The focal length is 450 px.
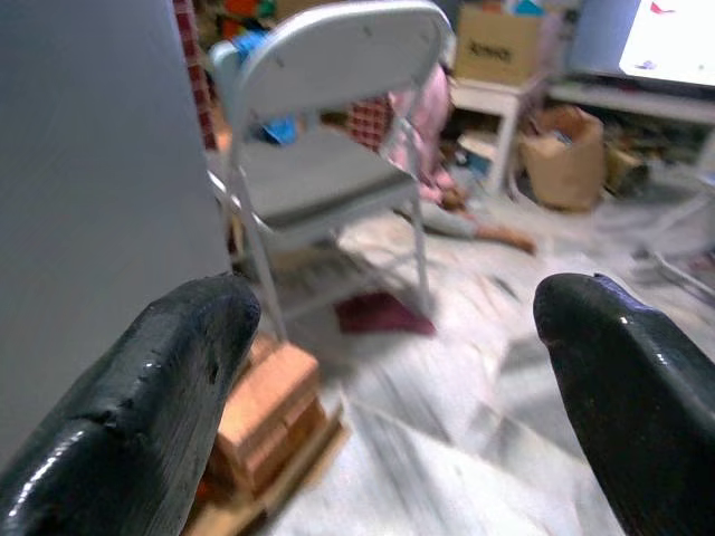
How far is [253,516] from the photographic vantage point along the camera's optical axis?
74.8 cm

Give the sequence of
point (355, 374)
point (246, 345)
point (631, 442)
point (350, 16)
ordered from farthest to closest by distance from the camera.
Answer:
point (355, 374), point (350, 16), point (246, 345), point (631, 442)

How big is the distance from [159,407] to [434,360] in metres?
1.082

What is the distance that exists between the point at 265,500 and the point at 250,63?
2.303 ft

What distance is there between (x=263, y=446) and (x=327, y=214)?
43.6 centimetres

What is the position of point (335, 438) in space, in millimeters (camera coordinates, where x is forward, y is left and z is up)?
(927, 40, -361)

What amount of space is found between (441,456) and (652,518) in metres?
0.913

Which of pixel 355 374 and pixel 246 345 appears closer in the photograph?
pixel 246 345

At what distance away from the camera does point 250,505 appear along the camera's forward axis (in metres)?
0.793

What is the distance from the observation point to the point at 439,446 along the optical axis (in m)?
0.916

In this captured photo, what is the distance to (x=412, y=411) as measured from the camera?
98.0cm

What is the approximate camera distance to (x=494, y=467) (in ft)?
2.895

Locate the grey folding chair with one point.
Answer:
[318, 169]

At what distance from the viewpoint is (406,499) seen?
32.82 inches

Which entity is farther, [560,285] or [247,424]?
[247,424]

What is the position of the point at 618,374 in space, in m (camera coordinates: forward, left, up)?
(0.072, -0.043, -0.018)

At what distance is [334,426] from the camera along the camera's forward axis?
918 mm

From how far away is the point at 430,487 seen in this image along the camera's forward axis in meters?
0.850
